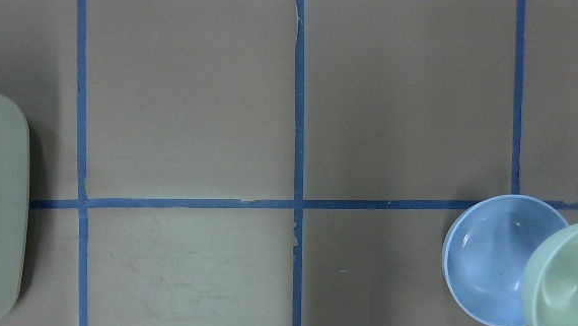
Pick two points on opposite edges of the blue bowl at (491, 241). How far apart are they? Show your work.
Real size ≈ 13.2 cm
Edge pixels: (471, 315), (521, 195)
Apparent size = √((521 − 471)² + (315 − 195)²) = 130 px
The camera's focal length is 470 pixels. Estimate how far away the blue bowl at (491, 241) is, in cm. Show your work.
Depth = focal length × real size ÷ apparent size = 470 × 13.2 ÷ 130 = 47.7 cm
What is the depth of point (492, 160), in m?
0.516
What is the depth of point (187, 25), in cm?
49.3
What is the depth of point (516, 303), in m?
0.496
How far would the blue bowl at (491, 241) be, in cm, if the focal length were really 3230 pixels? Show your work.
Depth = focal length × real size ÷ apparent size = 3230 × 13.2 ÷ 130 = 328.0 cm
